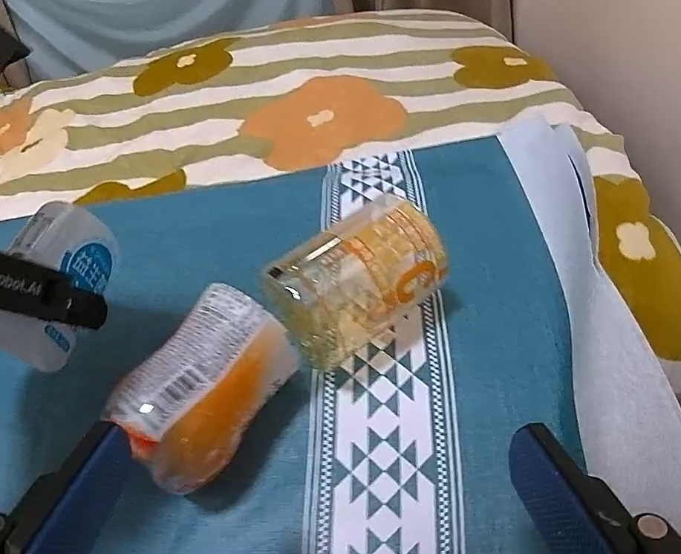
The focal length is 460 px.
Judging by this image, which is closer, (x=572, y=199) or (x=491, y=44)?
(x=572, y=199)

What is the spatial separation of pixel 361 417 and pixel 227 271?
13.4cm

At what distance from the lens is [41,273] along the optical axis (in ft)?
0.445

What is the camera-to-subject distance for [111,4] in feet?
3.988

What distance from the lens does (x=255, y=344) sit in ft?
0.626

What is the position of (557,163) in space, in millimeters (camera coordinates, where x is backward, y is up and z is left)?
(-285, 80, -151)

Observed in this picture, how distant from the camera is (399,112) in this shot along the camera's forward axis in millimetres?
735

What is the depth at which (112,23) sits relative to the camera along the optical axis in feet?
4.157

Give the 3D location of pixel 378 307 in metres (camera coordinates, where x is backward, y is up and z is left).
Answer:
(-0.211, -0.014, -0.018)

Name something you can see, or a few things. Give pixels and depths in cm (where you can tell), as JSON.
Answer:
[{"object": "clear yellow-orange cup", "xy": [360, 283]}, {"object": "orange-and-white cup", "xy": [204, 410], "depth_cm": 17.3}, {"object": "flowered striped quilt", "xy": [278, 97], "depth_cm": 82.2}]

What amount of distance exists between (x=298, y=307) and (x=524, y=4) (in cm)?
129.0

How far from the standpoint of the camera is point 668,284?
0.378 metres

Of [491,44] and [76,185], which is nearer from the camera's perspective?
[76,185]

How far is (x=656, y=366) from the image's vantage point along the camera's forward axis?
14.1 centimetres

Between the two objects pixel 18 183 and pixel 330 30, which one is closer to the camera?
pixel 18 183

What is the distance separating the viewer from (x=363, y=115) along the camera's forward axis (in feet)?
2.446

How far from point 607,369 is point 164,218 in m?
0.316

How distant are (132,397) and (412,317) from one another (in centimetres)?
15.3
